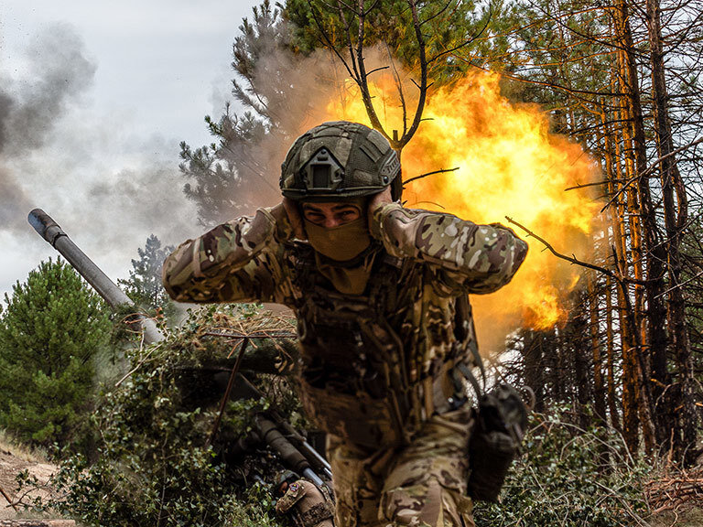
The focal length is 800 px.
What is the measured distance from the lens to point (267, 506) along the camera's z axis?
7.27 m

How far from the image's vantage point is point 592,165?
12.3m

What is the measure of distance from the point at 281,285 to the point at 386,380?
0.64 m

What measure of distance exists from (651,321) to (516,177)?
274cm

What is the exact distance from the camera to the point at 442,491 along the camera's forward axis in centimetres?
319

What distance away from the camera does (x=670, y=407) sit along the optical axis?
8.38 m

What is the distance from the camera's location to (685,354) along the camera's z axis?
8.35 metres

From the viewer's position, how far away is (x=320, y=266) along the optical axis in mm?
3442

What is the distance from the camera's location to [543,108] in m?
11.7

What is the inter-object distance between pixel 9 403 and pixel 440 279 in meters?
21.6

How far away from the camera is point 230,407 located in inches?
310

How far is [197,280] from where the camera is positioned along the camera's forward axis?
3.36 m

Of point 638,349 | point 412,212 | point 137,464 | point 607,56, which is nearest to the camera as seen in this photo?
point 412,212

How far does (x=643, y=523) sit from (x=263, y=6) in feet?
39.9

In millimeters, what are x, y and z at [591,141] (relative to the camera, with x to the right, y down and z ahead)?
(3552, -1807, 11897)

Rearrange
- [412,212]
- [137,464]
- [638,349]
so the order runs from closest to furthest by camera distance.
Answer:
[412,212]
[137,464]
[638,349]

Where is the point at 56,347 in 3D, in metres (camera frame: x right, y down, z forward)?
(-8.41, 2.39, 22.77)

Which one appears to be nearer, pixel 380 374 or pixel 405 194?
pixel 380 374

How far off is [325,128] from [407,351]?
1.03m

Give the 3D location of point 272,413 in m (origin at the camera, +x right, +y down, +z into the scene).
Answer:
(-0.84, 1.59, 8.54)

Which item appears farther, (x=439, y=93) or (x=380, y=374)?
(x=439, y=93)

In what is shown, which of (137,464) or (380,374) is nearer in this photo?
(380,374)

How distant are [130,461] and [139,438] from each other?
244mm
